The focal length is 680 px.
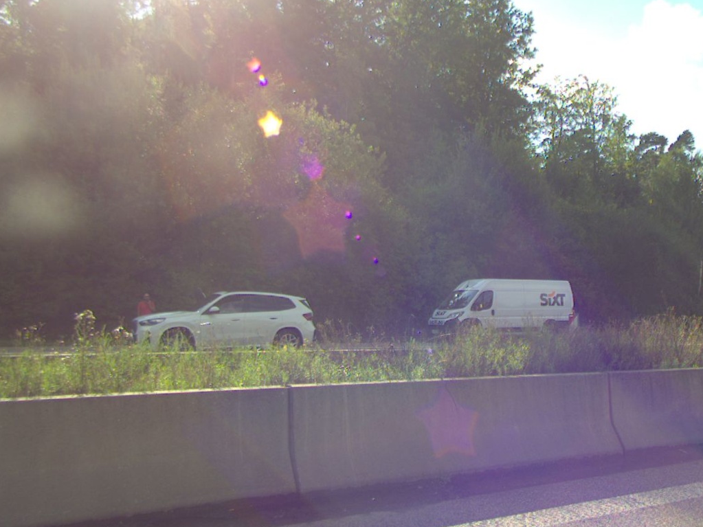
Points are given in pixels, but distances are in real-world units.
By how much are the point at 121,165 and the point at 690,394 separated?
72.1ft

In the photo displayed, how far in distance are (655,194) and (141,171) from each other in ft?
192

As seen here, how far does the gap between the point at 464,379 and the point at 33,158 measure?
24.2 m

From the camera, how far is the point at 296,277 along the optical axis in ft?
93.1

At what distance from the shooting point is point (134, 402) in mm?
4859

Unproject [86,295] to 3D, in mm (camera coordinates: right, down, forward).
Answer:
(-9373, 1142, 24930)

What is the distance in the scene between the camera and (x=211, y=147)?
87.9 feet

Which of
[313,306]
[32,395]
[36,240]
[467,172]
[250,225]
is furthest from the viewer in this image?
[467,172]

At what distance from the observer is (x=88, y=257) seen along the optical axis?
957 inches

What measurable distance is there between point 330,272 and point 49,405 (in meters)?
25.2

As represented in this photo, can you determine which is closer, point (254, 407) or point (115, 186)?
point (254, 407)

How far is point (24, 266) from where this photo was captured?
22919 mm

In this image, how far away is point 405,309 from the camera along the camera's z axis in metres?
30.1

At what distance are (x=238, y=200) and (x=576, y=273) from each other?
19857 mm

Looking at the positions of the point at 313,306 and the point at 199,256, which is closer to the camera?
the point at 313,306

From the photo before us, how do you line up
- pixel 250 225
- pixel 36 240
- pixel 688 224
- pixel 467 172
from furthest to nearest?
pixel 688 224 → pixel 467 172 → pixel 250 225 → pixel 36 240

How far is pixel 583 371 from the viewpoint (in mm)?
6733

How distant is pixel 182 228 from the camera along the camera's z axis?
84.8 ft

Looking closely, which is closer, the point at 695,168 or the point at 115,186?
the point at 115,186

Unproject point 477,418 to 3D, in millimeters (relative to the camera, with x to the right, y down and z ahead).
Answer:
(1158, 1361, 6076)

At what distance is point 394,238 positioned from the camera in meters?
30.3

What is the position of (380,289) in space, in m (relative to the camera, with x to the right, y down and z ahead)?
(1.32, 1.11, 29.94)

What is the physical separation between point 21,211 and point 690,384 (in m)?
23.8
